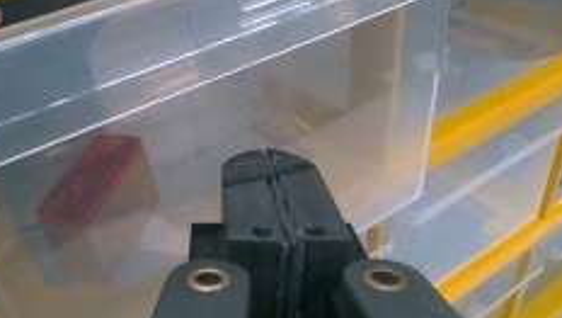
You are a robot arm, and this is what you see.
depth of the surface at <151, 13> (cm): 6.9
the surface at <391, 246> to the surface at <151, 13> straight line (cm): 14.8
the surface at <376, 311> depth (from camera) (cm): 6.8
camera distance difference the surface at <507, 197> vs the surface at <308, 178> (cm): 14.8
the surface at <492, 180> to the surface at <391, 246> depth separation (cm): 3.9
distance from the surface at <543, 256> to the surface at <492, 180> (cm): 8.5
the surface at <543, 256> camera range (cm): 29.3
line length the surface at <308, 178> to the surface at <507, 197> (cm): 17.7
